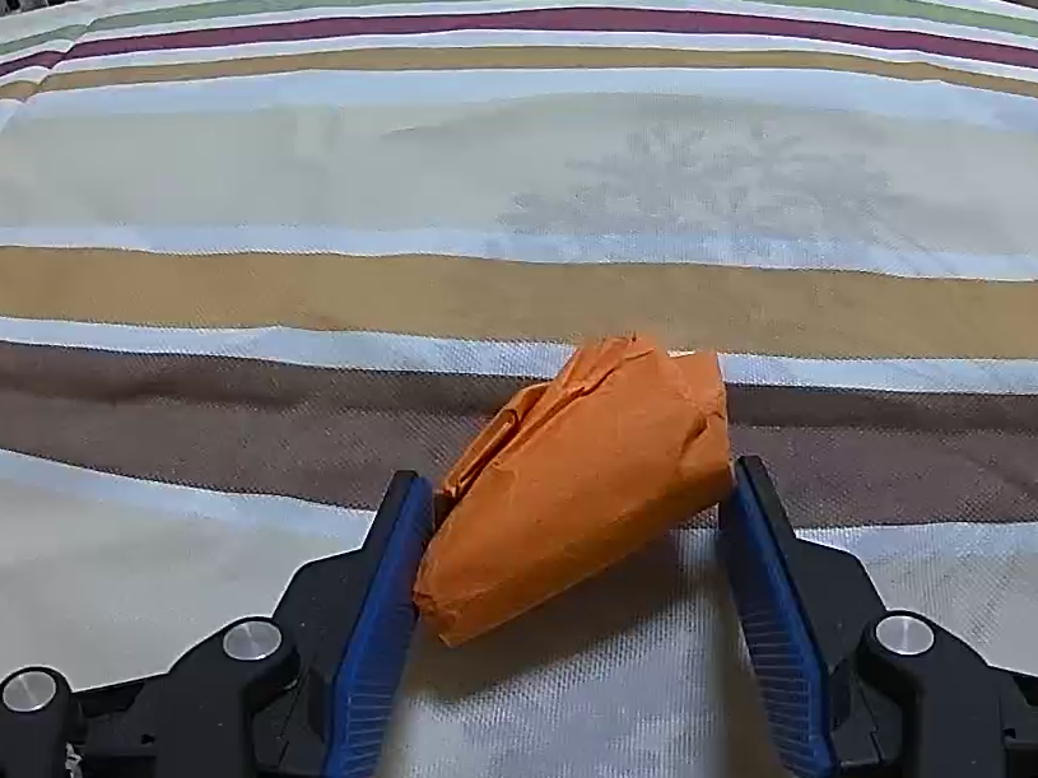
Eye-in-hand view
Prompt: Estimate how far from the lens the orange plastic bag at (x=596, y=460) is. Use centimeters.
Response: 10.8 centimeters from the camera.

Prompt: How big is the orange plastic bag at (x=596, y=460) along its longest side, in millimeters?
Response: Roughly 50 millimeters at its longest.

